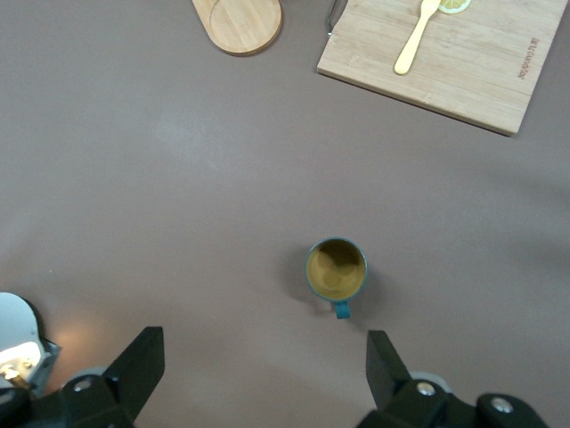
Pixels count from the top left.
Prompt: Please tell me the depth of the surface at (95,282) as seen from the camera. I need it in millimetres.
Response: 587 mm

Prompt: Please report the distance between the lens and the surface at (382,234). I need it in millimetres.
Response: 539 mm

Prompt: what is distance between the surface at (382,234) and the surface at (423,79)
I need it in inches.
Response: 10.1 in

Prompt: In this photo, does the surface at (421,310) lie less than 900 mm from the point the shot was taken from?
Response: yes

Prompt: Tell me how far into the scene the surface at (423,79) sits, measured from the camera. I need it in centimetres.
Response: 54.6 cm

